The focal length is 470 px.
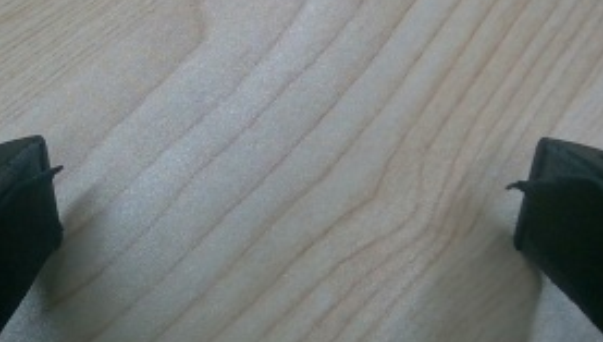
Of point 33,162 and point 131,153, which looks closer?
point 33,162

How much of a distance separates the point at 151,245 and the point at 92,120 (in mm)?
32

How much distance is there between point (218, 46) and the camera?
0.368 ft

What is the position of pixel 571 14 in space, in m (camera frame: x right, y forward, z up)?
(0.069, 0.128, 0.040)

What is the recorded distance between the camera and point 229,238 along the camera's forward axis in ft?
0.32

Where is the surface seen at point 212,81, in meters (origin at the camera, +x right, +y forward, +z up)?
(-0.021, 0.109, 0.021)

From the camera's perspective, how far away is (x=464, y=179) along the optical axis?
108 millimetres

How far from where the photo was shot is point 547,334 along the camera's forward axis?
9.8cm

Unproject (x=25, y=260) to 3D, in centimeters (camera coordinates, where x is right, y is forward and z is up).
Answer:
(-4.4, 7.0, -1.4)

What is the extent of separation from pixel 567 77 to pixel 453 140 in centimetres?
3.5

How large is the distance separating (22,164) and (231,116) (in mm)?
47

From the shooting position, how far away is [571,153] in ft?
0.27

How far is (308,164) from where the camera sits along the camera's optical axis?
104 mm

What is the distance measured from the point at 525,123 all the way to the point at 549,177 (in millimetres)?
33

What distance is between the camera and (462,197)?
0.11 metres

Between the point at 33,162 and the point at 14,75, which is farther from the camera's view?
the point at 14,75

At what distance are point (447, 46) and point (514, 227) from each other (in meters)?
0.05

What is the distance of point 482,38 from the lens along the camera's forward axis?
0.400 feet

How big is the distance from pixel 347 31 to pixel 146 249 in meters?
0.07

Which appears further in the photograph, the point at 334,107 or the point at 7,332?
the point at 334,107

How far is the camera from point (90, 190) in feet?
0.32
